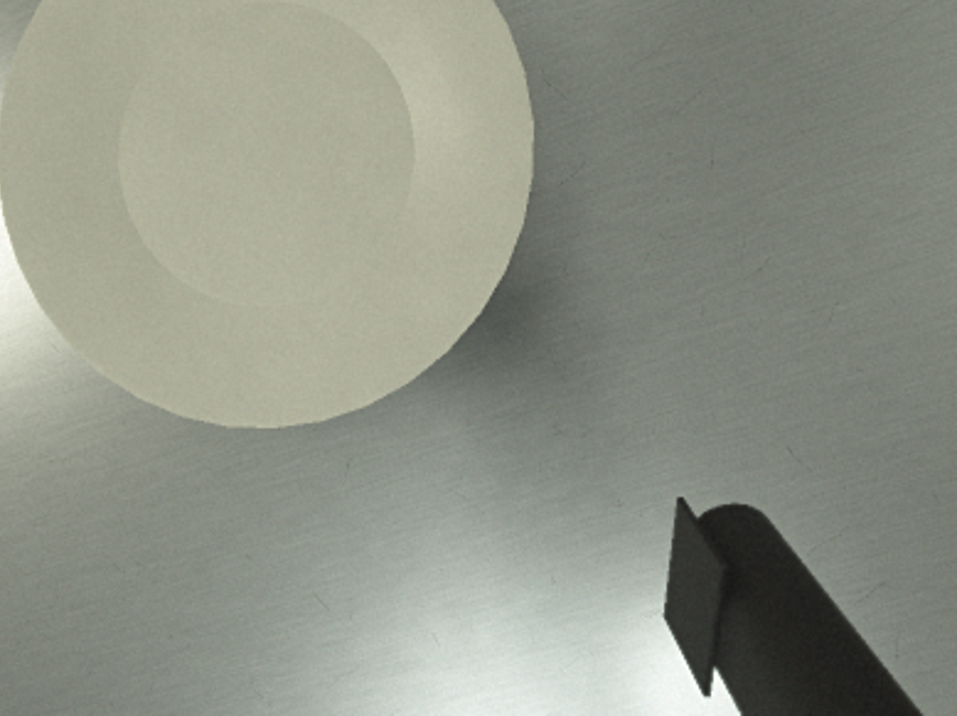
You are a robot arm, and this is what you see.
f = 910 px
Horizontally, the plate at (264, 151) is offset from the gripper to the left.
Horizontally, the surface at (394, 234) is offset from the gripper to the right.
Horizontally, the surface at (697, 397) is offset from the gripper to the right.
Viewed through the wrist-mounted camera, the plate is displaced vertically from the gripper's boresight by 0.6 centimeters up.
The forward offset of the plate from the gripper's fingertips along the gripper's pointing direction is 28.5 centimeters.
The gripper's remaining advance to be level with the surface at (697, 397) is 22.7 centimeters.
